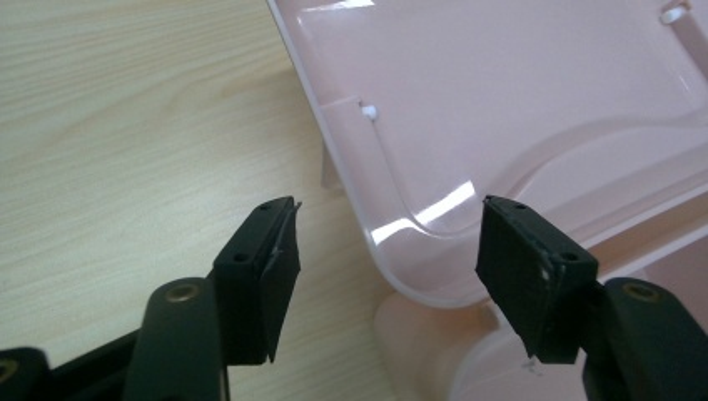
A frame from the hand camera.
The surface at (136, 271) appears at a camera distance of 0.208 m.
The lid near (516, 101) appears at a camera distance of 0.190 m.
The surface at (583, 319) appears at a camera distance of 0.070 m.
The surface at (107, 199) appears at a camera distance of 0.209 m.
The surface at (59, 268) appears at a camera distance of 0.201 m.
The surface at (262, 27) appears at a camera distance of 0.238 m.
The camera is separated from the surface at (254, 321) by 0.073 m.
